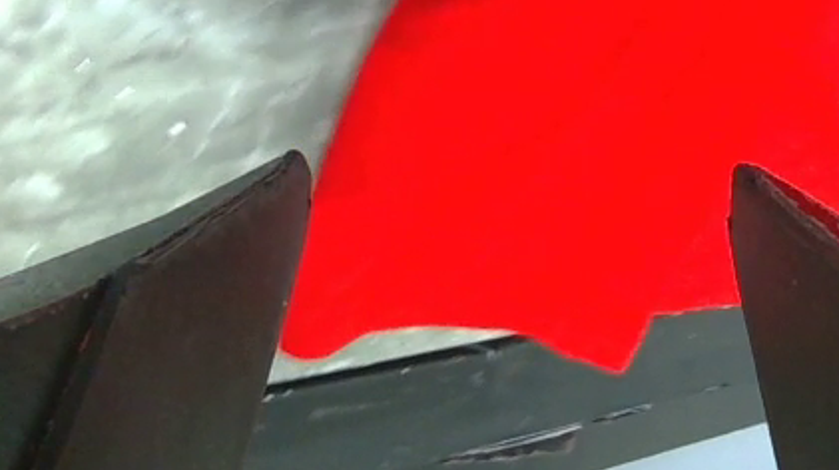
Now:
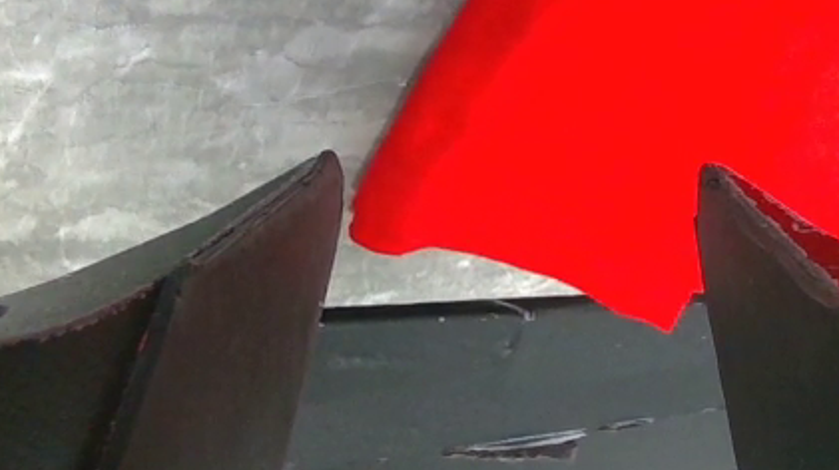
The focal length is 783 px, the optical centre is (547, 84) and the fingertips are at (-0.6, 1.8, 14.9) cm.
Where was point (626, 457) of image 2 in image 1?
[627, 438]
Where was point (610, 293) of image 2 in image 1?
[564, 337]
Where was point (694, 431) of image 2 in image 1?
[698, 407]
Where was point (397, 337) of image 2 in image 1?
[367, 387]
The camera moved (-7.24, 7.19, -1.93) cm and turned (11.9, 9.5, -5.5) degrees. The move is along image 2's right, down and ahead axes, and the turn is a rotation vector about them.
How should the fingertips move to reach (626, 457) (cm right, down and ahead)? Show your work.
Match in image 1: (627, 438)
Lens distortion: small
Corrected for the turn = (627, 438) rotated by (-11.9, -9.5, 5.5) degrees = (451, 658)
Disparity in y = 658 - 457 = 201 px
Pixels from centre = 658 - 84 = 574 px
Depth = (focal length * move down - pixels from centre * move ahead) / disparity = (783 * 7.19 - 574 * (-1.93)) / 201 = (5629.77 - (-1107.82)) / 201 = 6737.59 / 201 = 33.5 cm
Right of the camera = (x - centre x) * depth / focal length = (626 - 547) * 33.5 / 783 = 3.4 cm
Down from the camera = (y - centre y) * depth / focal length = (457 - 84) * 33.5 / 783 = 16.0 cm
Offset = (right, down, depth) - fingertips = (3.4, 16.0, 33.5) - (-0.6, 1.8, 14.9) = (4.0, 14.2, 18.6) cm
Between the fingers? no
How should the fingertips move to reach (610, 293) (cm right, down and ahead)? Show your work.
Match in image 1: (564, 337)
Lens distortion: small
Corrected for the turn = (564, 337) rotated by (-11.9, -9.5, 5.5) degrees = (393, 532)
Disparity in y = 532 - 293 = 239 px
Pixels from centre = 532 - 84 = 448 px
Depth = (focal length * move down - pixels from centre * move ahead) / disparity = (783 * 7.19 - 448 * (-1.93)) / 239 = (5629.77 - (-864.64)) / 239 = 6494.41 / 239 = 27.2 cm
Right of the camera = (x - centre x) * depth / focal length = (610 - 547) * 27.2 / 783 = 2.2 cm
Down from the camera = (y - centre y) * depth / focal length = (293 - 84) * 27.2 / 783 = 7.3 cm
Offset = (right, down, depth) - fingertips = (2.2, 7.3, 27.2) - (-0.6, 1.8, 14.9) = (2.8, 5.5, 12.3) cm
Between the fingers? no
